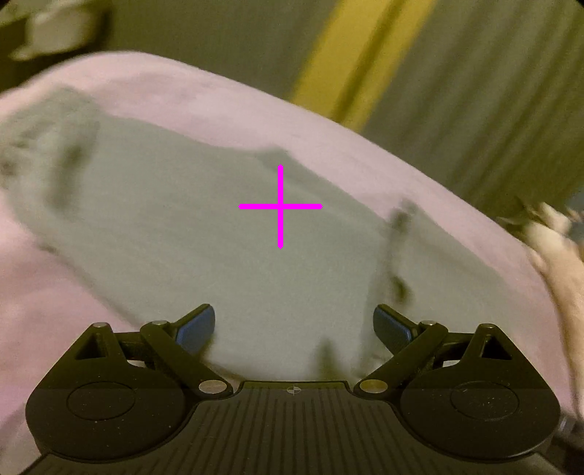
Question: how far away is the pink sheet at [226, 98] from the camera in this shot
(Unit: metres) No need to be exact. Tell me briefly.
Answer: 0.46 m from the camera.

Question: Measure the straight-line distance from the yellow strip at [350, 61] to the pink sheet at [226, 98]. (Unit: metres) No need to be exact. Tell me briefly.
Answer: Just about 0.81 m.

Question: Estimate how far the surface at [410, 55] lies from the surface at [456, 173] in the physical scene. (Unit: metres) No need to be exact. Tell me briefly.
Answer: Just about 0.64 m.

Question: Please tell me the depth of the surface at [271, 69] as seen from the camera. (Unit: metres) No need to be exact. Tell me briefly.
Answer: I'd say 1.07 m.

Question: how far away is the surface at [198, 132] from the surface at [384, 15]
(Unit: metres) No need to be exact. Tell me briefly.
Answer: They're about 1.04 m apart.

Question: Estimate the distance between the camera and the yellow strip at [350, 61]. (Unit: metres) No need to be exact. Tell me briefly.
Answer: Estimated at 0.98 m.

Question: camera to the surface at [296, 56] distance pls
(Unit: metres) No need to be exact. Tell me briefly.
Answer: Its depth is about 1.02 m.

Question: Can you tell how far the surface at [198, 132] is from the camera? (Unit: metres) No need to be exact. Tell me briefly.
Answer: Estimated at 0.36 m.

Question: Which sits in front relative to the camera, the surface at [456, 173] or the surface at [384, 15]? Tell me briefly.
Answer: the surface at [384, 15]

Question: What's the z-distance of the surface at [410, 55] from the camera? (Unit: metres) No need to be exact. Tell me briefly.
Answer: I'd estimate 0.92 m.

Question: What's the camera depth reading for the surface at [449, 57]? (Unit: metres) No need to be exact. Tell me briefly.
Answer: Somewhere near 0.87 m.

